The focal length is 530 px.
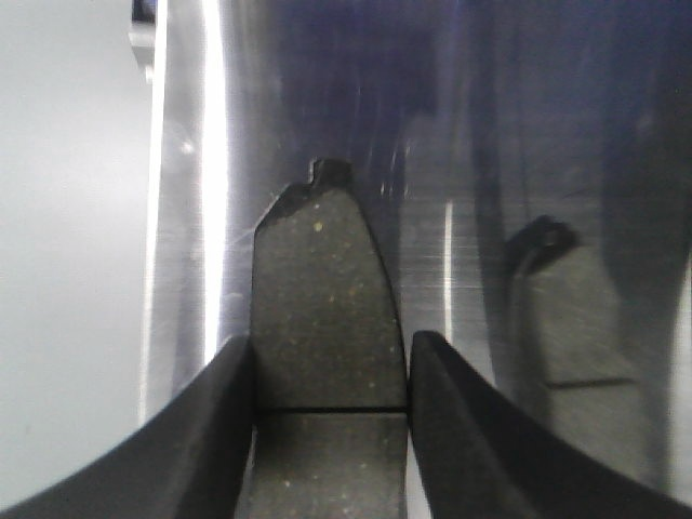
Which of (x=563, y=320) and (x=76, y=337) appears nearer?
(x=563, y=320)

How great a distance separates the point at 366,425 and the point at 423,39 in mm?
164

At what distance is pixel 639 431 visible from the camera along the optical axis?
186mm

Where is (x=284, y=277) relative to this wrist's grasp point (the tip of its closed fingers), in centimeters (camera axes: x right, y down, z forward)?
(-1.1, -2.1, 0.1)

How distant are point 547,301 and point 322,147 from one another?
101 mm

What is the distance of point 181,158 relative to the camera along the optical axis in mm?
208

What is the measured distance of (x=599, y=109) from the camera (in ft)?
0.70

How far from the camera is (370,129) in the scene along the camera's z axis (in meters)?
0.21

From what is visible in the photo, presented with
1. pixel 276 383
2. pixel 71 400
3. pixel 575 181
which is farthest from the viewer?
pixel 71 400

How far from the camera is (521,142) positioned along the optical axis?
0.692ft

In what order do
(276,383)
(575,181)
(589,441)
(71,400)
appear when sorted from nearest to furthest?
(276,383) → (589,441) → (575,181) → (71,400)

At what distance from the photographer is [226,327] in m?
0.20

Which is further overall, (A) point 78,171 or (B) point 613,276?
(A) point 78,171

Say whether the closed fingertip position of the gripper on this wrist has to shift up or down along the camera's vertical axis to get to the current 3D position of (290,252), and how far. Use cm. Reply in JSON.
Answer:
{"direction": "up", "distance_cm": 2.6}

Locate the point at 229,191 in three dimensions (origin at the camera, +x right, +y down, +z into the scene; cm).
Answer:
(-4.0, -1.7, 20.6)

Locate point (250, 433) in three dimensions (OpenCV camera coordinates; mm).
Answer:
(-17, 39, 107)

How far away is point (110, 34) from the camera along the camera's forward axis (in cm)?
104.1

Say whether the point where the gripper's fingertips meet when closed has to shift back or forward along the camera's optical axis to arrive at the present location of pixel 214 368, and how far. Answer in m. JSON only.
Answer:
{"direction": "back", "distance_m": 0.022}

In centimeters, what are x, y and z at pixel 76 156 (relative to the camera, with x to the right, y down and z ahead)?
(-49.1, -15.2, 102.4)

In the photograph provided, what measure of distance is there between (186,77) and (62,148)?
0.94 meters

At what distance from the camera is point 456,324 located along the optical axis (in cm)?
19.7

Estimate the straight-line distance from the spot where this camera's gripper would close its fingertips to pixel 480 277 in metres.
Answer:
0.10

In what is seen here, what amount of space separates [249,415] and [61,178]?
3.451 ft

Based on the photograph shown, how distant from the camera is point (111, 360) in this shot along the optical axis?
1008mm

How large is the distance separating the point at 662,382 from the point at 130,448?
0.628 feet

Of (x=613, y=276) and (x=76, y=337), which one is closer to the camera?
(x=613, y=276)

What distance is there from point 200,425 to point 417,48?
7.15 inches
